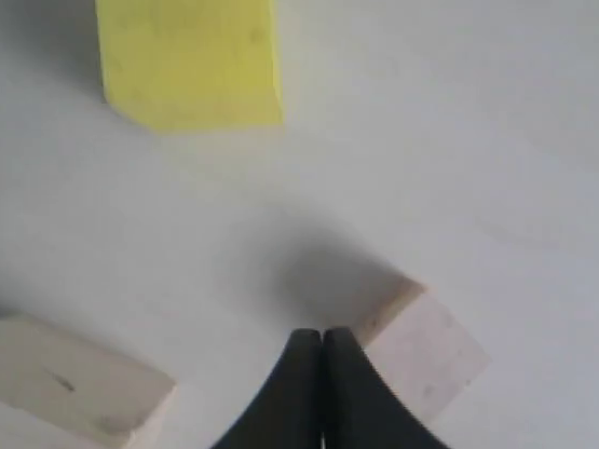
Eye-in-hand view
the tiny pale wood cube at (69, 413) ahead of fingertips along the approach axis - 5.2 cm.
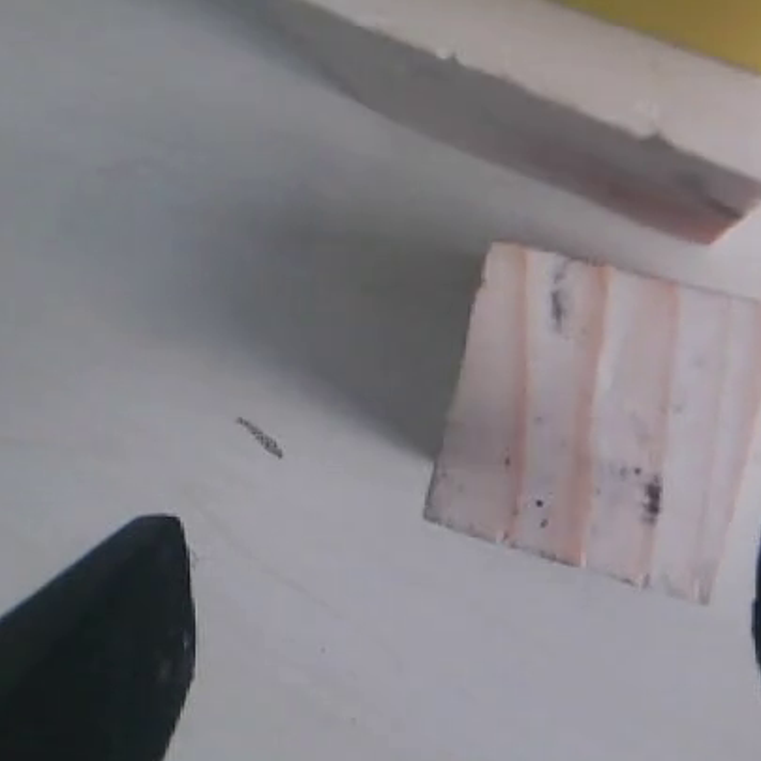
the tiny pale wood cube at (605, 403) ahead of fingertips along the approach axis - 3.8 cm.
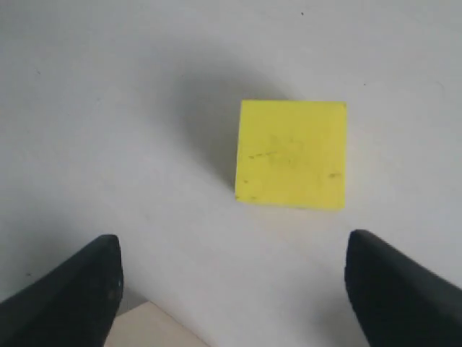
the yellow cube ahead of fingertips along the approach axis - 8.9 cm.
